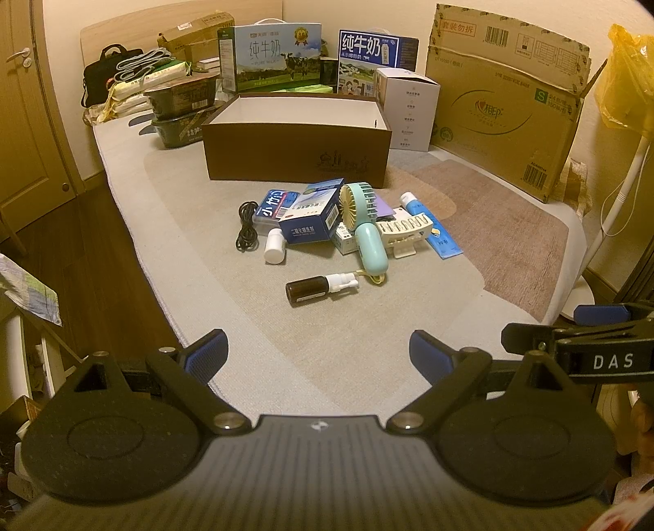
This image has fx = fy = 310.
At what distance from the camera does the white box at (x=409, y=108) appear? Tell me briefly. -> The depth is 62.2 centimetres.
Where in the image do you see a white pill bottle, and how far from the camera (in centimetres)? -> (x=275, y=245), 39.3 centimetres
If I'm looking through this camera, how far away is the blue medicine box at (x=313, y=221)? Tell me briefly. -> I'd estimate 38.2 centimetres.
Of the spot at (x=359, y=387) and the large cardboard carton at (x=507, y=106), which is a longer way from the camera? Tell me briefly. -> That would be the large cardboard carton at (x=507, y=106).
